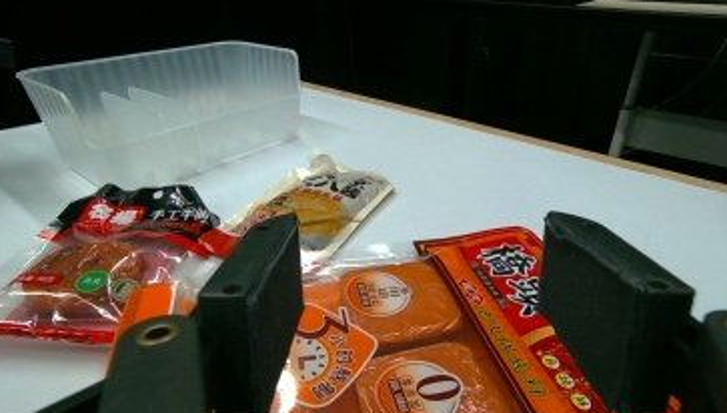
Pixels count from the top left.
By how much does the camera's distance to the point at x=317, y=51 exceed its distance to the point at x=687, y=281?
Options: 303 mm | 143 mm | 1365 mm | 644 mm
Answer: 1365 mm
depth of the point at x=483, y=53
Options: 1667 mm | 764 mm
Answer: 1667 mm
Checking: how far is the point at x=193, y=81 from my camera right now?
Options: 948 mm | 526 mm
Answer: 526 mm
